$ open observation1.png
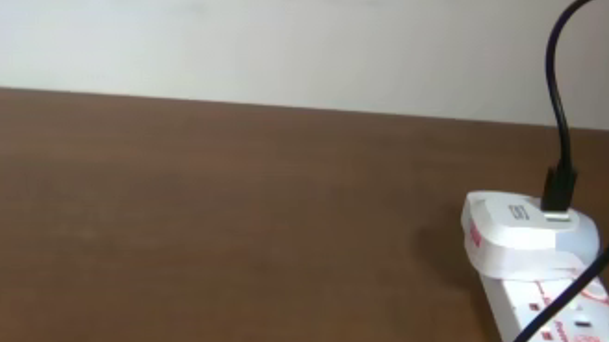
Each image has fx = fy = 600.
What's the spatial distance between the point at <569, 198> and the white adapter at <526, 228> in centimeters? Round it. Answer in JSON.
{"value_cm": 3}
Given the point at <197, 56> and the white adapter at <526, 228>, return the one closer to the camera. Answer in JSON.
{"value": "white adapter at <526, 228>"}
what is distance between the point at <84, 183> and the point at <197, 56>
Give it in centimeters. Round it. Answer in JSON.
{"value_cm": 20}
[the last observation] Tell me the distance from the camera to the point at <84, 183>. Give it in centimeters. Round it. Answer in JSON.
{"value_cm": 46}
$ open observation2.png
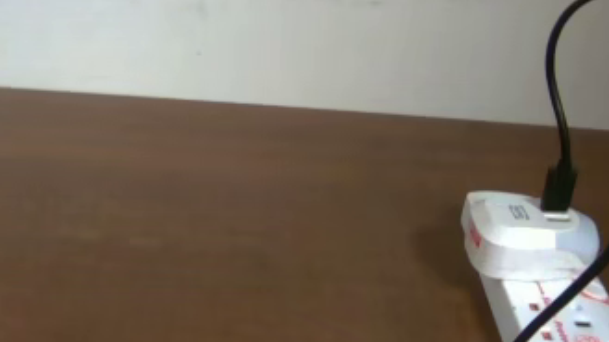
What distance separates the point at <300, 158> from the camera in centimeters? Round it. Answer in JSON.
{"value_cm": 54}
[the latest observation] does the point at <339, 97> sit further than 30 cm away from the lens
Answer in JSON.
{"value": true}
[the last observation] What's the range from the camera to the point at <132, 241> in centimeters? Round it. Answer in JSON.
{"value_cm": 41}
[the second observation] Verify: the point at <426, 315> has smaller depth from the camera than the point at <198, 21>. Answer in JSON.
{"value": true}
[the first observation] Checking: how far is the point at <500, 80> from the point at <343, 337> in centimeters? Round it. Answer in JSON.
{"value_cm": 37}
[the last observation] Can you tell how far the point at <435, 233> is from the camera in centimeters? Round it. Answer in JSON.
{"value_cm": 45}
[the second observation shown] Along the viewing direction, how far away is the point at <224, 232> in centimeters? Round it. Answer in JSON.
{"value_cm": 42}
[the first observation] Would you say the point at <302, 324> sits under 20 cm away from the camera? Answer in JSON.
{"value": false}
